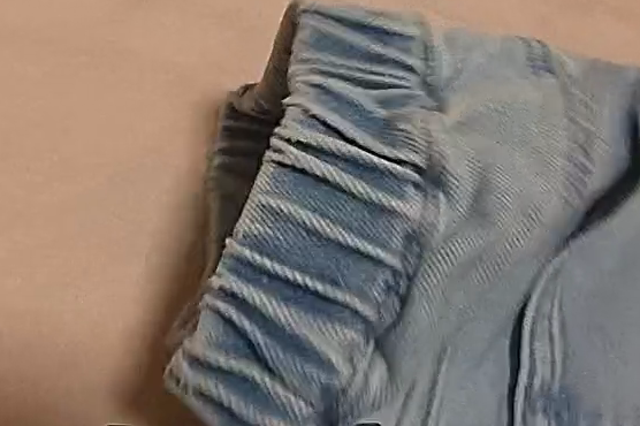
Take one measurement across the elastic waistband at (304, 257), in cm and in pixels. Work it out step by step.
Real span: about 3.6 cm
Edge pixels: (228, 234), (406, 289)
Apparent span = sqrt((406 - 228)^2 + (289 - 234)^2) = 186 px
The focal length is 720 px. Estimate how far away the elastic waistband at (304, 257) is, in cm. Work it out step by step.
Distance from the camera = focal length * real span / apparent span = 720 * 3.6 / 186 = 13.9 cm
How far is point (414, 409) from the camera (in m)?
0.146
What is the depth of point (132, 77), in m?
0.191
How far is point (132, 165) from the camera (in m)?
0.178
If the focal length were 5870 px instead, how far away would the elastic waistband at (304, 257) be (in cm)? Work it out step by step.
Distance from the camera = focal length * real span / apparent span = 5870 * 3.6 / 186 = 113.6 cm
